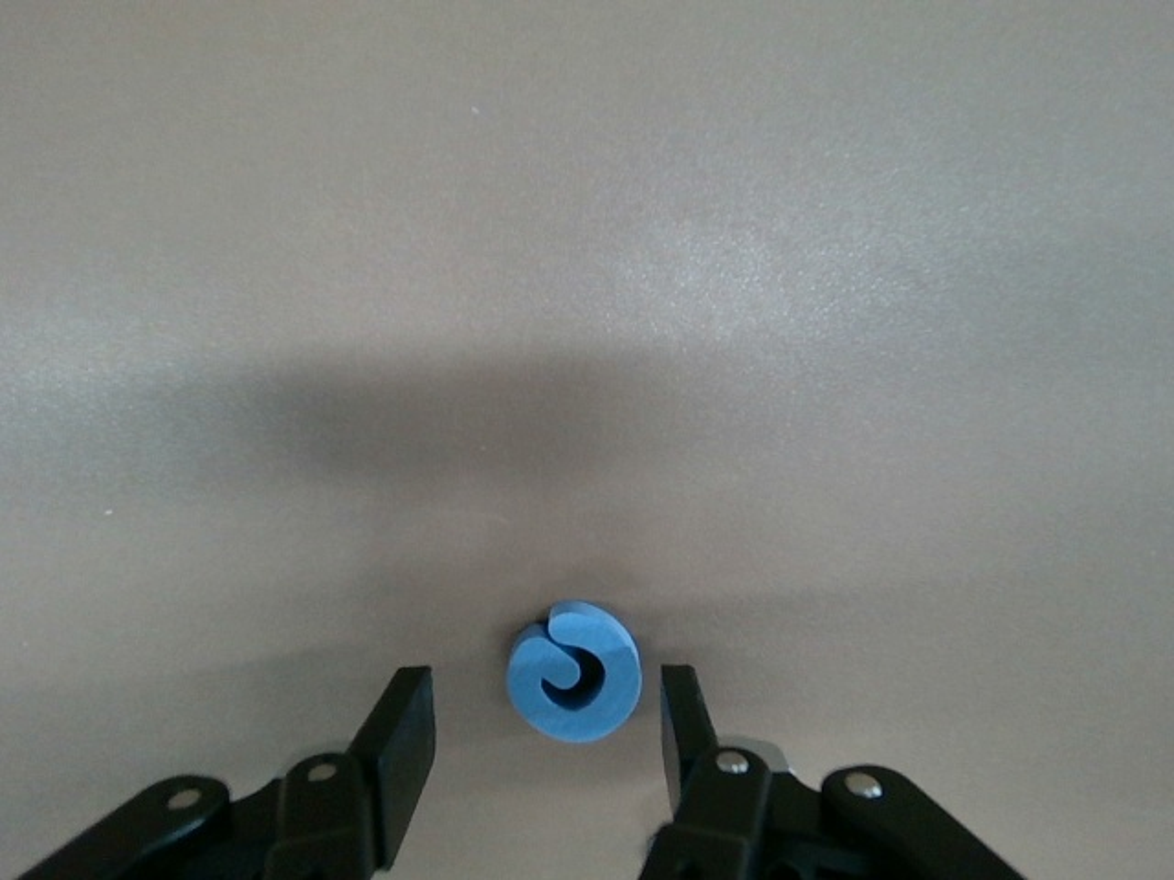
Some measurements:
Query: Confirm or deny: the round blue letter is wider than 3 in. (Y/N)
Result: N
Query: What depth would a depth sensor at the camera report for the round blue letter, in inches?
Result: 6.6
